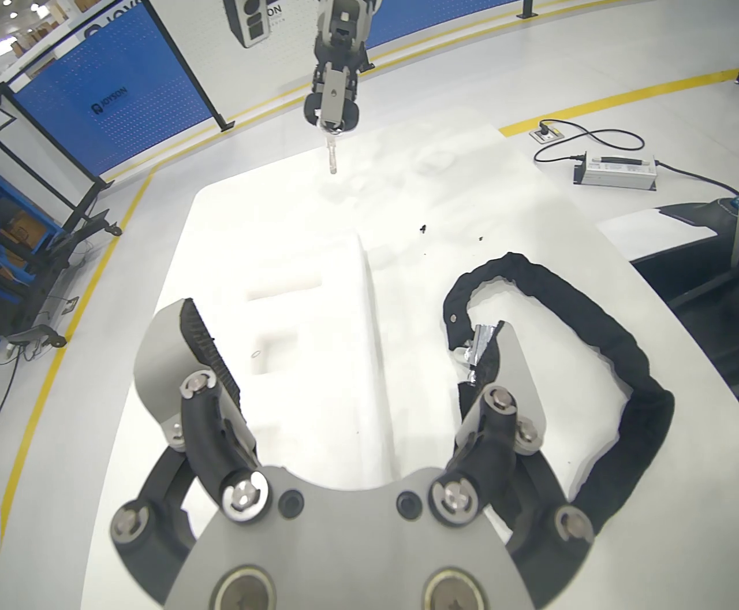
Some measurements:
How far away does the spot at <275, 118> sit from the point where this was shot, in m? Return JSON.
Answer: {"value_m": 2.434}
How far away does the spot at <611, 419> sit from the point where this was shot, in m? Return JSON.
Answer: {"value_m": 0.200}
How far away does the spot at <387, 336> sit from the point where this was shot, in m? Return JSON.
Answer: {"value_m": 0.293}
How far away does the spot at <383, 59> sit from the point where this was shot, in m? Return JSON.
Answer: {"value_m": 2.420}
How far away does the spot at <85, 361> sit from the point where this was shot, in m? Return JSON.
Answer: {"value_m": 1.360}
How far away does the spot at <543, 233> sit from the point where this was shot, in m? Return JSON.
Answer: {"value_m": 0.317}
